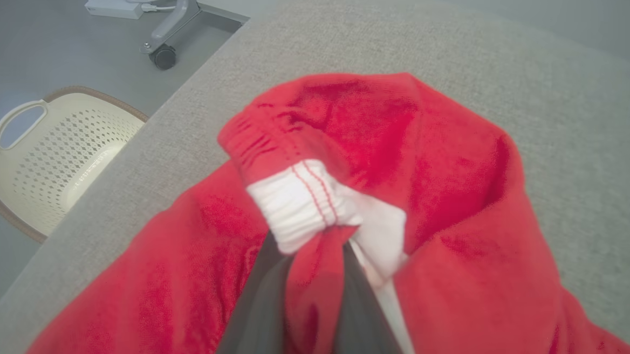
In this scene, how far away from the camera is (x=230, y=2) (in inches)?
25.86

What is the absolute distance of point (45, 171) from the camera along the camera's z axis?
48.9 centimetres

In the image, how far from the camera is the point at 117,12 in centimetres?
84.8

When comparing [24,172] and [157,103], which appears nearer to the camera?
[24,172]

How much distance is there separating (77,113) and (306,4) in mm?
540

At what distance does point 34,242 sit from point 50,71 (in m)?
0.567

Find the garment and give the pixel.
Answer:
(452,175)

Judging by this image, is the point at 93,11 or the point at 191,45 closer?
the point at 191,45

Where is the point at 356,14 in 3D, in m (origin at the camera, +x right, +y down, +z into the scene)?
(0.033, -0.128, 0.216)

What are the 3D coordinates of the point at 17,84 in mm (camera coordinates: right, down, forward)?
(-881, -278, 739)

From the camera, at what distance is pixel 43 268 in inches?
5.33

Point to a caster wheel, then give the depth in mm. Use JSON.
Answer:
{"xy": [164, 57], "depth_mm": 713}

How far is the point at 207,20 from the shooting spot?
30.84 inches

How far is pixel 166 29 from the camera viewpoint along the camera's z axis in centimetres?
69.6

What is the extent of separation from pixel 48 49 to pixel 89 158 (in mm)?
572

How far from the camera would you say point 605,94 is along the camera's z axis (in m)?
0.157

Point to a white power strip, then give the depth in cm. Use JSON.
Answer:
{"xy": [114, 6], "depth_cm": 84.5}

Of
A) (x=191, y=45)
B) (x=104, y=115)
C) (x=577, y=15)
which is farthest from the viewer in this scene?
(x=191, y=45)

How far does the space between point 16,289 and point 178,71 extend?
72.1 centimetres

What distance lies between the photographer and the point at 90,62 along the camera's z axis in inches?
29.96
